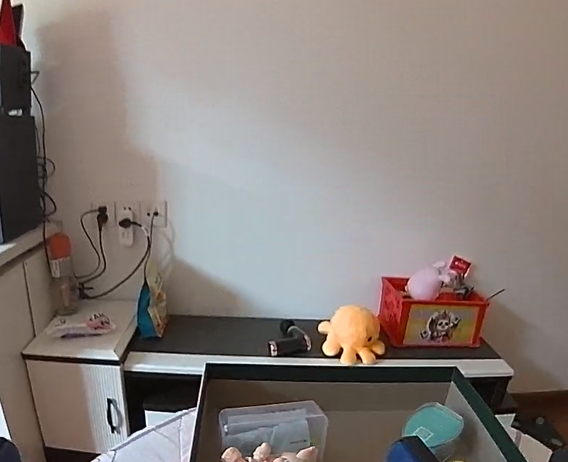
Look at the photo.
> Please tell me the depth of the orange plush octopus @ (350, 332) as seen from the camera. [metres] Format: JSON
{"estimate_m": 1.21}
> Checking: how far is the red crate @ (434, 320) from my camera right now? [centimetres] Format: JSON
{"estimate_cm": 132}
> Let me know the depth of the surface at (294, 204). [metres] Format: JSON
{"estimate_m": 1.42}
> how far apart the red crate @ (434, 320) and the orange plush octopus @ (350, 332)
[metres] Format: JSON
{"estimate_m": 0.31}
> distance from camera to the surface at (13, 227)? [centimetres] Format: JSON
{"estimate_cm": 109}
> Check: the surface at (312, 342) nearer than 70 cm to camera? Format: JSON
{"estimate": false}
